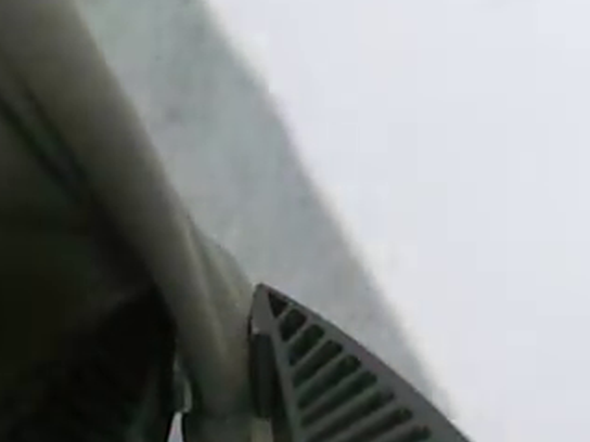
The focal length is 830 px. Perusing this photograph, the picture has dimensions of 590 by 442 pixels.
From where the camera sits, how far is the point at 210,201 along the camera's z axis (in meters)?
0.349

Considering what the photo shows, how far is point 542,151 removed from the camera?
381 millimetres

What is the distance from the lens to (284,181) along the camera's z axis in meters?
0.395

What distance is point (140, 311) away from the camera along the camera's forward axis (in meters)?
0.124

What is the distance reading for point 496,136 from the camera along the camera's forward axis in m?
0.386

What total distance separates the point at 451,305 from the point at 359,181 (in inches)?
3.53

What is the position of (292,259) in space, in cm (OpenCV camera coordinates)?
(-0.1, 1.8, 39.3)

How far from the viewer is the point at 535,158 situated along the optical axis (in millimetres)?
384

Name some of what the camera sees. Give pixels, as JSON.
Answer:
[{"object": "hem", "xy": [149, 210]}]

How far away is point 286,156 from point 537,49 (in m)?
0.124

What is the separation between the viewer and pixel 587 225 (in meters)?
0.395

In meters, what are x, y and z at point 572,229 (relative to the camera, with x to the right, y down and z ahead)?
(0.132, 0.004, 0.400)

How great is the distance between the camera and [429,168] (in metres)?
0.412

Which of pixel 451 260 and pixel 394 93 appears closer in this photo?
pixel 394 93

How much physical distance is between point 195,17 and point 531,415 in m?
0.296

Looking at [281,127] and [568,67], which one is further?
[281,127]

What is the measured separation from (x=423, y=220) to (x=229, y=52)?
136 millimetres
